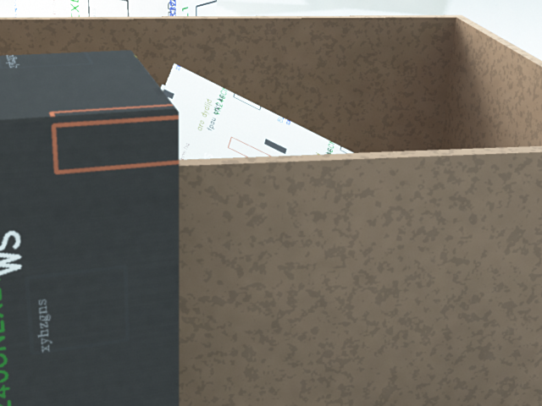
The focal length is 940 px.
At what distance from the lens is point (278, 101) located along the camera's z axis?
63.0cm

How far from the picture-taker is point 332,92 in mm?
635

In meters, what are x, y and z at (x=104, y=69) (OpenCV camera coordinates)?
(-0.055, -0.044, 0.310)

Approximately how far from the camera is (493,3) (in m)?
1.552

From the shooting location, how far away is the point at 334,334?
16.03 inches

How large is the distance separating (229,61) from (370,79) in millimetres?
98

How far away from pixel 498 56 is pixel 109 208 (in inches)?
14.10

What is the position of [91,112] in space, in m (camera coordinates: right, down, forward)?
(-0.051, -0.026, 0.269)

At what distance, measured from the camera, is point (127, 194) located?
0.920 feet

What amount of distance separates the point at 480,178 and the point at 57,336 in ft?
0.623

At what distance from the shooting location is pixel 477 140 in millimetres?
608

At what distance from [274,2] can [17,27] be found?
95.4cm

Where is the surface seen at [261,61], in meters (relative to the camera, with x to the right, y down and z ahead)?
(-0.006, -0.093, 0.616)

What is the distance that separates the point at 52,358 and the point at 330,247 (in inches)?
5.37

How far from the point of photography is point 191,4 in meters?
0.804

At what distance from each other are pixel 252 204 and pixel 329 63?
0.273 metres

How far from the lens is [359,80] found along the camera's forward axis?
0.636 meters

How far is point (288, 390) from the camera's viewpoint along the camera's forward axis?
1.359 ft
